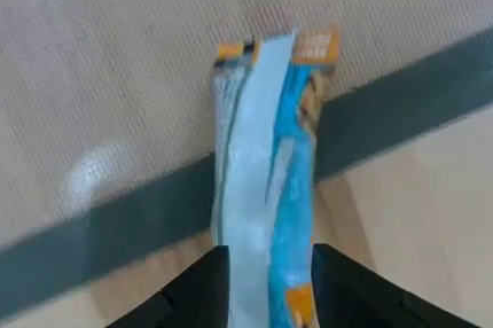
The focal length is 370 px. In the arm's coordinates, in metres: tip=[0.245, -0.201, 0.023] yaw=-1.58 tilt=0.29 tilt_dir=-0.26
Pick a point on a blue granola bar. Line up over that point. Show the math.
Blue granola bar: at (271, 207)
Going straight down, the gripper lands at: (269, 254)
Error right in the picture ≈ 0.001 m
Error up in the picture ≈ 0.016 m
Picture right, in the arm's axes = (cos(yaw), sin(yaw)) = (cos(-1.58), sin(-1.58)) = (-0.009, -1.000)
Picture up, in the arm's axes = (-sin(yaw), cos(yaw)) = (1.000, -0.009)
Move = error right · picture right + error up · picture up = 0.001 · (-0.009, -1.000) + 0.016 · (1.000, -0.009) = (0.016, -0.001) m
Target = tip + move = (0.245, -0.201) + (0.016, -0.001) = (0.261, -0.202) m
Distance to move = √(0.016² + (-0.001)²) = 0.016 m
Lined up to begin with (within 0.02 m)? 0.016 < 0.02, so yes
